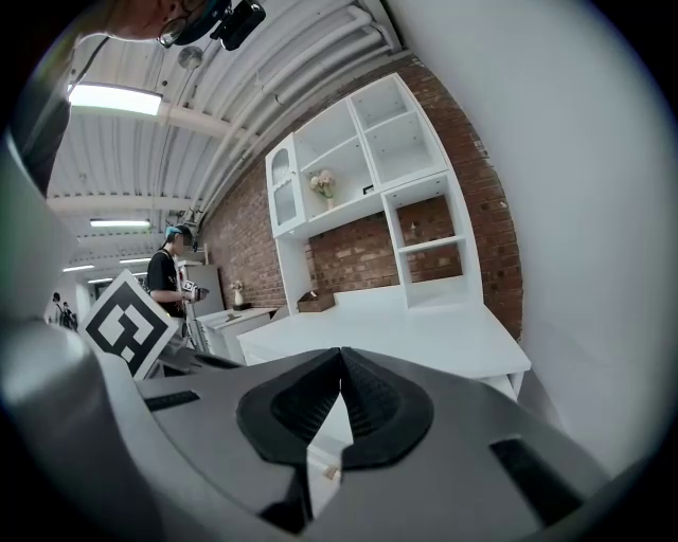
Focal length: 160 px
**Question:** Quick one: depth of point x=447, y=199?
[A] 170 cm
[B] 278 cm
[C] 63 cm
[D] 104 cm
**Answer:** C

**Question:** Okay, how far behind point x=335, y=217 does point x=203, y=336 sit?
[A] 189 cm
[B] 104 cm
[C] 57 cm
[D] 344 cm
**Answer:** B

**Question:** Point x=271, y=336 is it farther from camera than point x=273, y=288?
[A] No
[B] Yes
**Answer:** A

